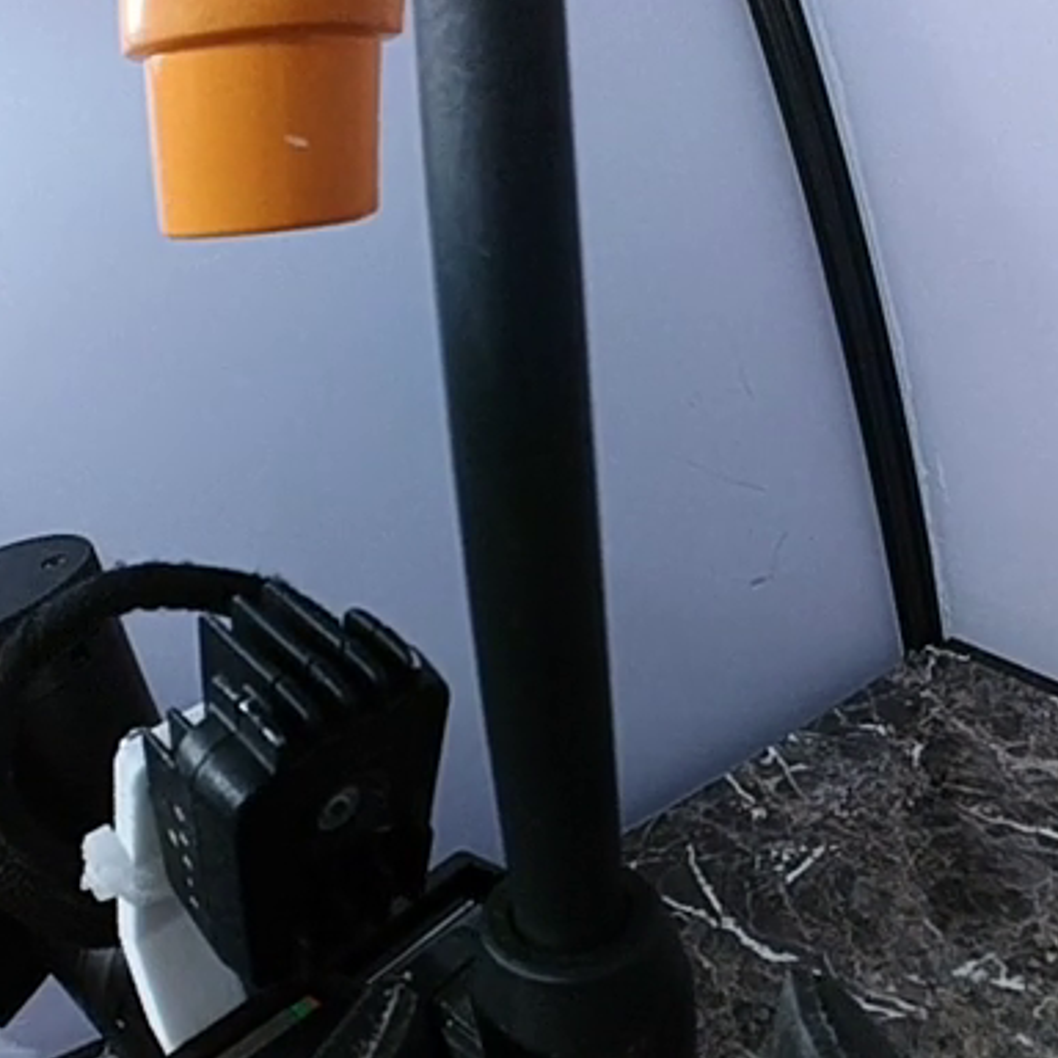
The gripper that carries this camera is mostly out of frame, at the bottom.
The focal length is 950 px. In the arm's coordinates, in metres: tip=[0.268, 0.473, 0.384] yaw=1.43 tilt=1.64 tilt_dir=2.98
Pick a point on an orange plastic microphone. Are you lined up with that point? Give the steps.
Orange plastic microphone: at (254, 23)
Going straight down, the gripper lands at: (603, 1021)
Offset right in the picture ≈ -0.005 m
Offset up in the picture ≈ 0.019 m
Picture right, in the arm's axes = (cos(yaw), sin(yaw)) = (cos(1.43), sin(1.43)) = (0.140, 0.990)
Picture up, in the arm's axes = (-sin(yaw), cos(yaw)) = (-0.990, 0.140)
Move = offset right × picture right + offset up × picture up = -0.005 × (0.140, 0.990) + 0.019 × (-0.990, 0.140) = (-0.020, -0.002) m
Goal = tip + move = (0.268, 0.473) + (-0.020, -0.002) = (0.248, 0.471) m
Distance to move = √((-0.020)² + (-0.002)²) = 0.02010 m
Lined up (within 0.02 m)? 0.02010 ≥ 0.02, so no
